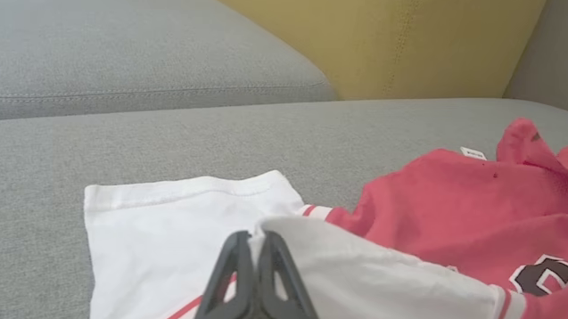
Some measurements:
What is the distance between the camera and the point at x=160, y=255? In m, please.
0.227 m.

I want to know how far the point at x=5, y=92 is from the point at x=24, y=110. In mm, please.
32 mm.

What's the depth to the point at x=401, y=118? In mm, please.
493 mm.

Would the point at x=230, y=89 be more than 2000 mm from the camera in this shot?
No.

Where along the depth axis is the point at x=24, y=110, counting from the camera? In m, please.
0.509 m.

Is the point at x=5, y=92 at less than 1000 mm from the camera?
Yes.

